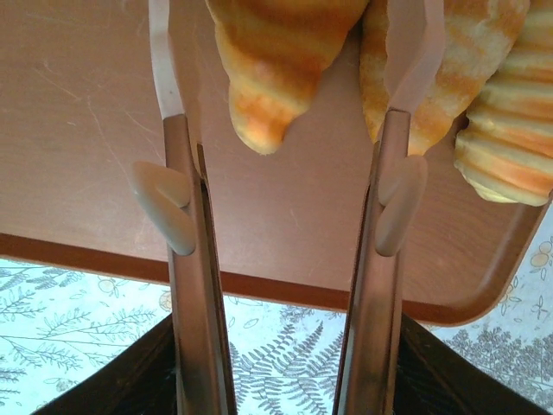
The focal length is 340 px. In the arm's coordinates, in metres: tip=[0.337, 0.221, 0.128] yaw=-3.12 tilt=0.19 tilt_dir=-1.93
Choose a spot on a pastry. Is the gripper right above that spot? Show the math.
Pastry: pixel (277, 45)
Where the gripper would land: (269, 209)
Gap right in the image: about 0.004 m
Gap up in the image: about 0.085 m
Image right, in the arm's axes = (cos(yaw), sin(yaw)) = (cos(-3.12), sin(-3.12)) = (-1.000, -0.022)
Image up, in the arm's axes = (-sin(yaw), cos(yaw)) = (0.022, -1.000)
Move = gap right * image right + gap up * image up = 0.004 * (-1.000, -0.022) + 0.085 * (0.022, -1.000) = (-0.002, -0.085) m
Goal = tip + move = (0.337, 0.221) + (-0.002, -0.085) = (0.335, 0.136) m
Length of the move = sqrt((-0.002)^2 + (-0.085)^2) = 0.085 m
Lined up (within 0.02 m)? 0.085 >= 0.02, so no
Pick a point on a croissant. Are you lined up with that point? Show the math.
Croissant: pixel (482, 28)
Where the gripper would land: (269, 209)
Gap right in the image: about 0.087 m
Gap up in the image: about 0.089 m
Image right, in the arm's axes = (cos(yaw), sin(yaw)) = (cos(-3.12), sin(-3.12)) = (-1.000, -0.022)
Image up, in the arm's axes = (-sin(yaw), cos(yaw)) = (0.022, -1.000)
Move = gap right * image right + gap up * image up = 0.087 * (-1.000, -0.022) + 0.089 * (0.022, -1.000) = (-0.085, -0.091) m
Goal = tip + move = (0.337, 0.221) + (-0.085, -0.091) = (0.252, 0.130) m
Length of the move = sqrt((-0.085)^2 + (-0.091)^2) = 0.125 m
Lined up (within 0.02 m)? 0.125 >= 0.02, so no
